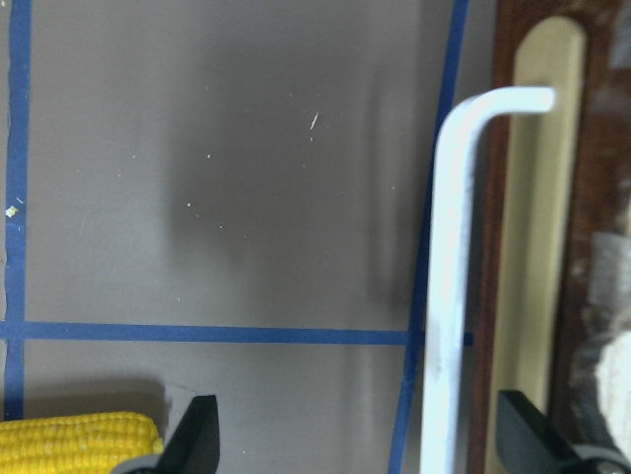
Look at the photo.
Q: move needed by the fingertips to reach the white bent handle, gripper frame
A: right: 2.9 centimeters, up: 8.1 centimeters, back: 1.3 centimeters
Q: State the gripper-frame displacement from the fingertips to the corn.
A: left: 13.5 centimeters, down: 5.7 centimeters, forward: 7.0 centimeters
